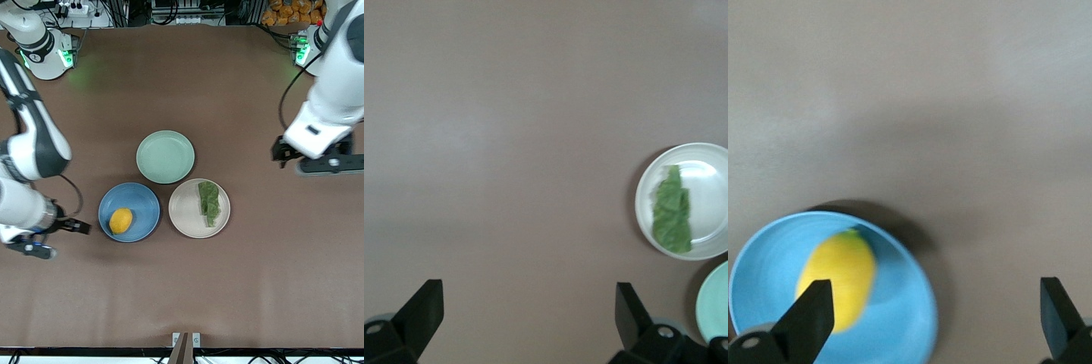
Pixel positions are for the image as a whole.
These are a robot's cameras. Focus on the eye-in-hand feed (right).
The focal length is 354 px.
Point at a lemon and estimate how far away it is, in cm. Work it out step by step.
Pixel: (838, 276)
Edge pixels: (815, 252), (865, 302)
Size in the image = √((865 − 815)² + (302 − 252)²) = 71 px
Actual size ≈ 6.2 cm
Depth = focal length × actual size ÷ size in the image = 354 × 6.2 ÷ 71 = 30.9 cm
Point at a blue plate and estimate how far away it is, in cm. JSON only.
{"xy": [899, 322], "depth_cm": 34.5}
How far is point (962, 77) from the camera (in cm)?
31.6
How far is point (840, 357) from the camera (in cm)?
35.9
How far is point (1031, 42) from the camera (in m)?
0.30
